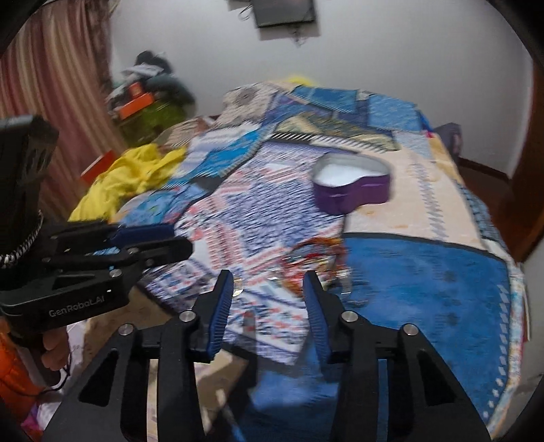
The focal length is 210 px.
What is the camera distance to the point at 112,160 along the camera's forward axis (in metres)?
0.988

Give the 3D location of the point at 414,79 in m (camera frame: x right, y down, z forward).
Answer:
(0.992, -0.964, 0.868)

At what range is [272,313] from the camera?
14.7 centimetres

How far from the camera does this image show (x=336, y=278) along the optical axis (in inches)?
6.31

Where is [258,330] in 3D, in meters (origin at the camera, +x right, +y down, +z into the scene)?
(-0.005, 0.075, 0.138)

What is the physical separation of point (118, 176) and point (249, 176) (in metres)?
0.503

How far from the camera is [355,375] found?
4.7 centimetres

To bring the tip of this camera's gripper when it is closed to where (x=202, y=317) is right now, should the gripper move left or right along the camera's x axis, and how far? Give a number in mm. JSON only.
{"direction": "left", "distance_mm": 27}

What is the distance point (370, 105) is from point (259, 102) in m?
0.404

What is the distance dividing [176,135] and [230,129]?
0.618m

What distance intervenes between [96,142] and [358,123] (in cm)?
190.0

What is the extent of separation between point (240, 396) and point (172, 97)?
1.864m

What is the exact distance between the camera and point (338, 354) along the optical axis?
0.203ft

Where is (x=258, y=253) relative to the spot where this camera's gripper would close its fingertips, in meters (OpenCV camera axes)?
(-0.007, -0.009, 0.070)

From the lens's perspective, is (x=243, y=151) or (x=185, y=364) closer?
(x=185, y=364)

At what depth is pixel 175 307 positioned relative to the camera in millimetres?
149

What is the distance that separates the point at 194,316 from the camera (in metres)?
0.076

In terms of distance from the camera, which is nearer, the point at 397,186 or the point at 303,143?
the point at 397,186

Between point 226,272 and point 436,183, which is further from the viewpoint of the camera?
point 436,183

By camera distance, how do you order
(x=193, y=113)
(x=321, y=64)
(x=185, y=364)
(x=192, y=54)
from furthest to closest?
(x=193, y=113) > (x=192, y=54) > (x=321, y=64) > (x=185, y=364)

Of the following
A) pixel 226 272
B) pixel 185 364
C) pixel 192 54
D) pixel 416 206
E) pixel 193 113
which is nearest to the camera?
pixel 185 364

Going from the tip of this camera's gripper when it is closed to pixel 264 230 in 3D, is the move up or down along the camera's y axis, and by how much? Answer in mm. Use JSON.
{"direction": "up", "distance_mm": 31}

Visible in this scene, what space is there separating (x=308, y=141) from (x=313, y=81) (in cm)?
120.5

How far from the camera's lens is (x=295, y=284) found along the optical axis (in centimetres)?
16.5

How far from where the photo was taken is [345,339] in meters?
0.067

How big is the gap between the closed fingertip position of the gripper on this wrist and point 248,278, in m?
0.053

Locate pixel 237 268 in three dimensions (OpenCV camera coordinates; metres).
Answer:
(-0.025, 0.040, 0.189)
